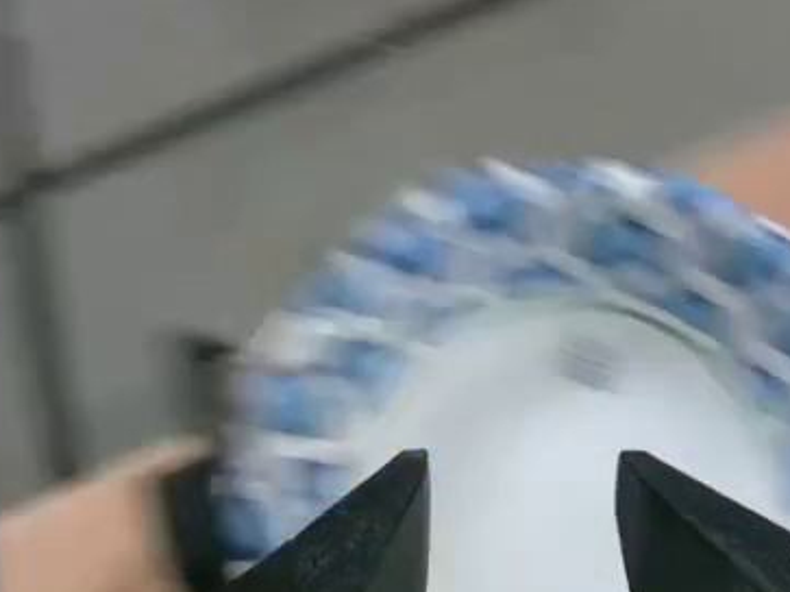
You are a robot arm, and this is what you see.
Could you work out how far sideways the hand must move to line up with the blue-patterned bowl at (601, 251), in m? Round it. It comes to 0.03 m right.
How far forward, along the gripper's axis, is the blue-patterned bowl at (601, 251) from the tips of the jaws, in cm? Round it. 11 cm or so.
